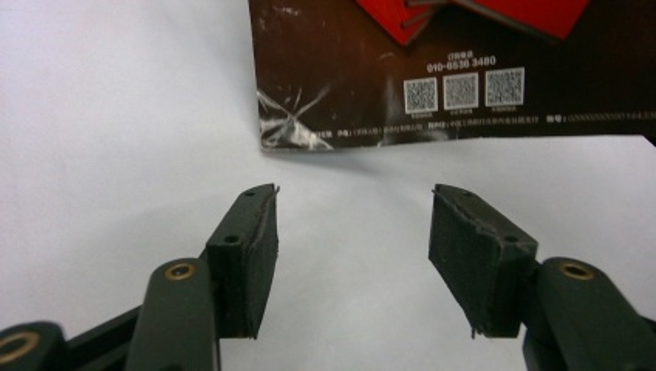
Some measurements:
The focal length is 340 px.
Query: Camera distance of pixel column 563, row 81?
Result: around 120 mm
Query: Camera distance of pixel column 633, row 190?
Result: around 314 mm
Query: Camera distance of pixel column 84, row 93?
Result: around 161 mm
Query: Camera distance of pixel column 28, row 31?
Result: around 169 mm
